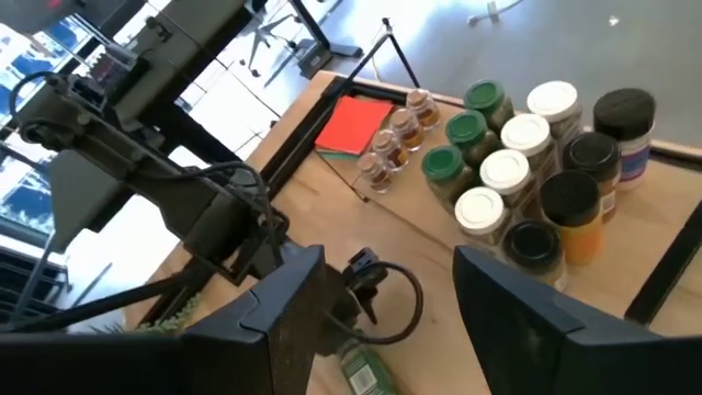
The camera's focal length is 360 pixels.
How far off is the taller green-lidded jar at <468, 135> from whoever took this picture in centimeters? 38.2 centimetres
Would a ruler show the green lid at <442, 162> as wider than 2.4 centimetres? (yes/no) yes
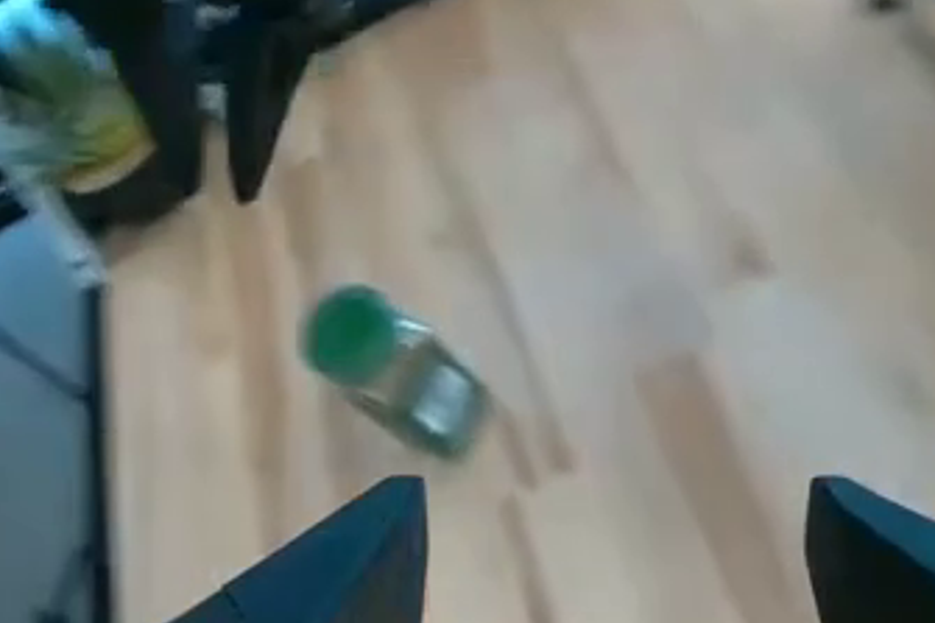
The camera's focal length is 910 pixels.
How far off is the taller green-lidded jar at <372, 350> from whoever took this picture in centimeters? 38.8 centimetres
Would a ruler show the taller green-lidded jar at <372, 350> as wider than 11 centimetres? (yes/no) no
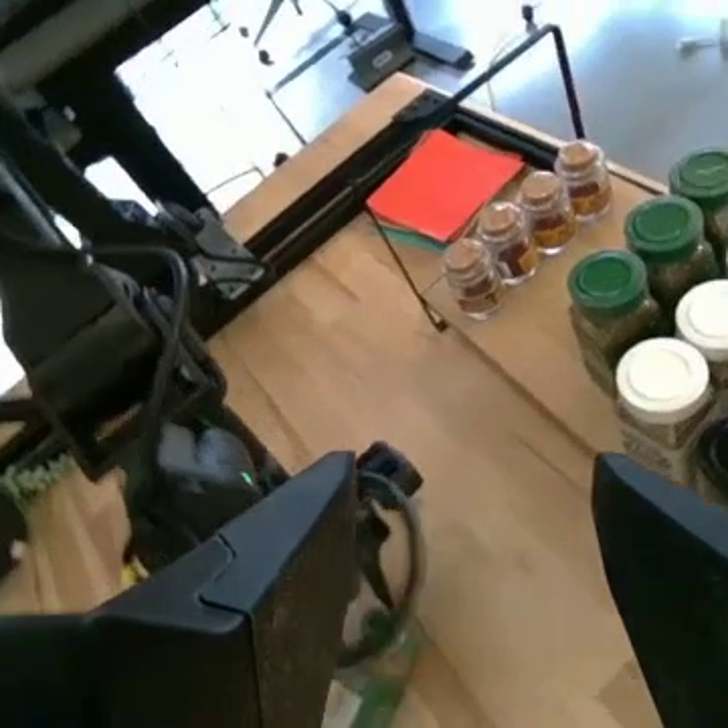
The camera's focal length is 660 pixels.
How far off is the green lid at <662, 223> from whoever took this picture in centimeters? 38.5 centimetres
